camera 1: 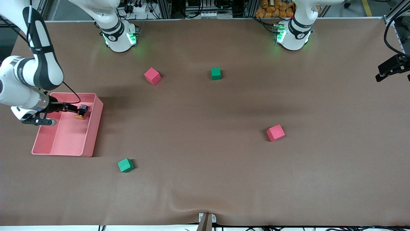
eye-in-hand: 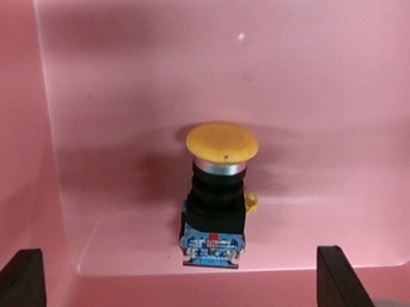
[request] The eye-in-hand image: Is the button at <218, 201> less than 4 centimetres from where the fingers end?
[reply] no
